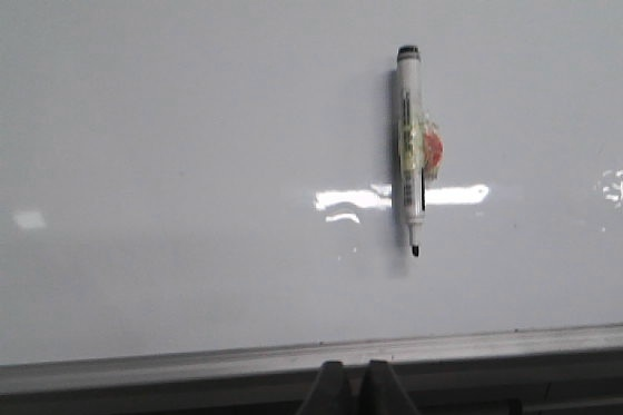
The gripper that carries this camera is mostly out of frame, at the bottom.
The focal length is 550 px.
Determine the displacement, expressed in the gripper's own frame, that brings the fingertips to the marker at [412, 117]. Right 3.9 cm / up 2.5 cm / forward 25.9 cm.
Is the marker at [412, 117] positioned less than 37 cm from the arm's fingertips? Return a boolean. true
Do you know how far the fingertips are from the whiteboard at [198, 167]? About 27.5 cm.
